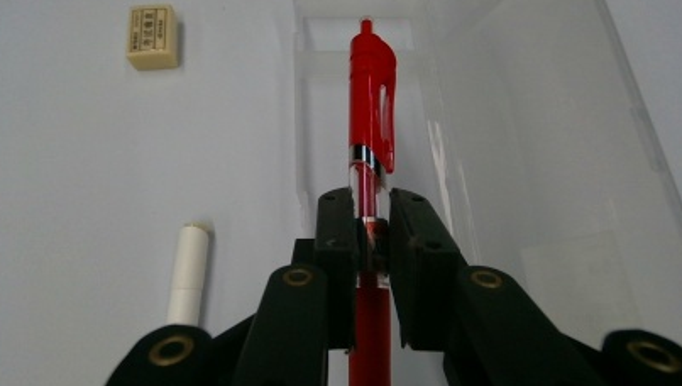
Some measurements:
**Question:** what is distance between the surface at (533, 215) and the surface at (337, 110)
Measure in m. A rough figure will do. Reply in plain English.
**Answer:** In the real scene, the surface at (533, 215) and the surface at (337, 110) are separated by 0.11 metres, point to point.

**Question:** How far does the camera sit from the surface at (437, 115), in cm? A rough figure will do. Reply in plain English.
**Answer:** The distance from the camera to the surface at (437, 115) is 20 centimetres.

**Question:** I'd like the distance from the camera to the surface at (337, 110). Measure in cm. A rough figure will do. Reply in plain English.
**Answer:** The distance from the camera to the surface at (337, 110) is 20 centimetres.

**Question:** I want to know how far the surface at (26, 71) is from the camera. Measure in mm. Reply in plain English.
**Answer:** The camera is separated from the surface at (26, 71) by 192 millimetres.

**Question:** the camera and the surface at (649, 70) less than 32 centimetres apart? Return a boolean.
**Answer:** true

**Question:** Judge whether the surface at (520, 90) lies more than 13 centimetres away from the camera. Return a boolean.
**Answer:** true

